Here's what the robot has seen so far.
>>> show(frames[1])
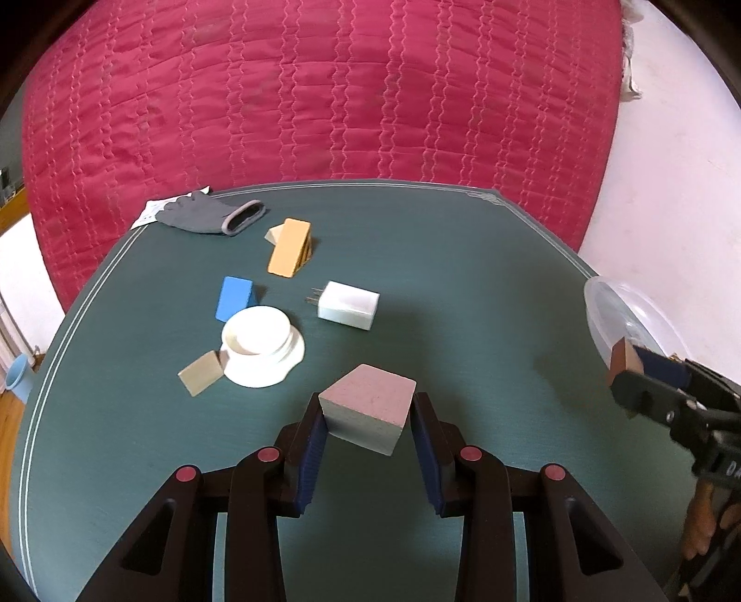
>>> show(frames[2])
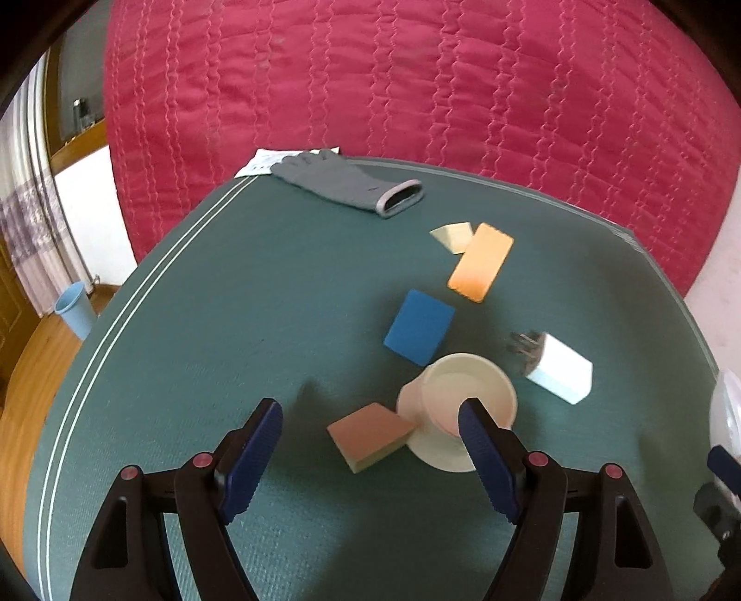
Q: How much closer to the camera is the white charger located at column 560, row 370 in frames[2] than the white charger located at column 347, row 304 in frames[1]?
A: 75 millimetres
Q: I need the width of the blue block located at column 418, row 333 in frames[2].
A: 31 millimetres
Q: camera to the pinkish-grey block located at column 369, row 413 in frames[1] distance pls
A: 96 millimetres
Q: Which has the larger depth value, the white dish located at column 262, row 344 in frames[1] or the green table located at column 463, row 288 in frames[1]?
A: the green table
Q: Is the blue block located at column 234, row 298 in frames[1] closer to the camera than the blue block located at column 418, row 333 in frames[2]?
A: no
